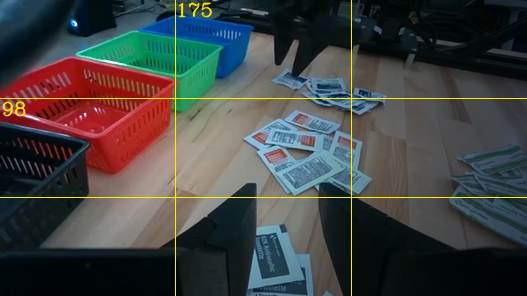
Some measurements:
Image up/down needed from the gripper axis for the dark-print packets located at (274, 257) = down
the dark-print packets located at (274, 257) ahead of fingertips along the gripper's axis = 6.1 centimeters
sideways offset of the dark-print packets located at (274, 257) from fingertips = left: 0.3 centimeters
